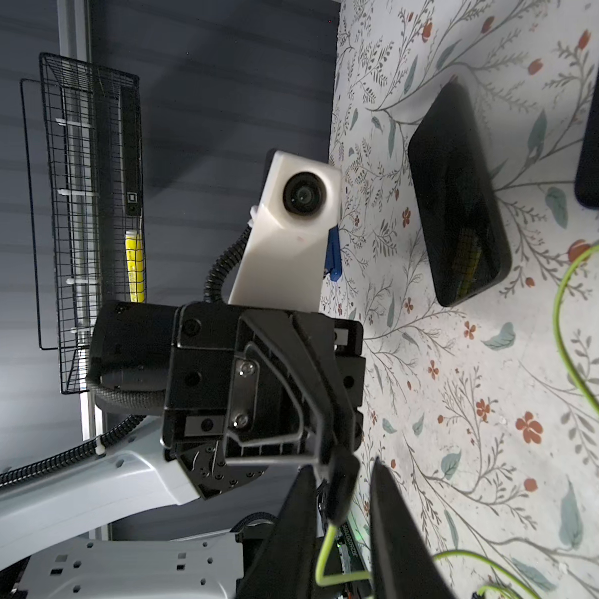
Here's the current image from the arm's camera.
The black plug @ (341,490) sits 3 millimetres from the gripper's fingertips.
